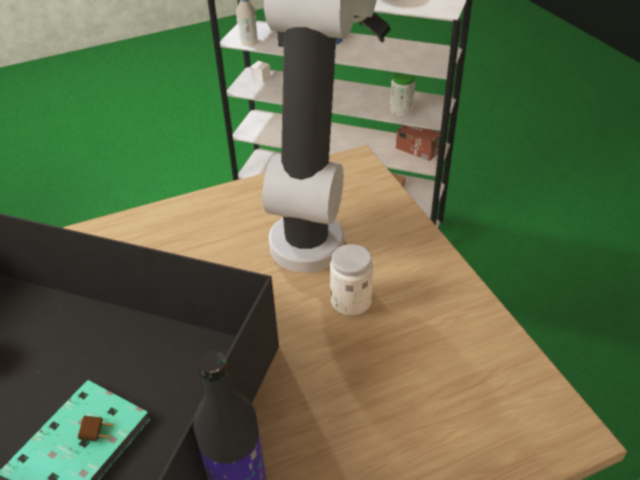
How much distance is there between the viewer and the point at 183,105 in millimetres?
3155

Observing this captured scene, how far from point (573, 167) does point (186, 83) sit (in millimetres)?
1859

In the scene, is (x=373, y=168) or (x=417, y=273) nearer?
(x=417, y=273)

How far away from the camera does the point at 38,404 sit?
1044mm

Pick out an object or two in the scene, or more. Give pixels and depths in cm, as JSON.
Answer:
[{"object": "jar", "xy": [351, 279], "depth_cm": 110.0}, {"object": "bottle", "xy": [226, 426], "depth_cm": 76.9}]

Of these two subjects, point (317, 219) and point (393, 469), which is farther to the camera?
point (317, 219)

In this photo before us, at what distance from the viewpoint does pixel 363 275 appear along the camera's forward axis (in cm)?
110.4

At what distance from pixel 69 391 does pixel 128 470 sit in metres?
0.184

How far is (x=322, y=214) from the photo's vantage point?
1151 mm

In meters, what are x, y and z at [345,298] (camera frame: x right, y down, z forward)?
(0.043, 0.099, 1.131)

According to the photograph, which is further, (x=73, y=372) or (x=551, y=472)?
(x=73, y=372)

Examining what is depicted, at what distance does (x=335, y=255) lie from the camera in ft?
3.661

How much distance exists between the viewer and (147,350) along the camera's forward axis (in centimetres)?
111.6

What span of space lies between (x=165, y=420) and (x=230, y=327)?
0.611 ft

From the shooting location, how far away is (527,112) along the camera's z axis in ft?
9.960

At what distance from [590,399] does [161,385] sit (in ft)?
4.456

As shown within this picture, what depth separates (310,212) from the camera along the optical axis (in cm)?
115.6

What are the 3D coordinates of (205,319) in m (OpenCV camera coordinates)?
(-0.194, 0.135, 1.130)
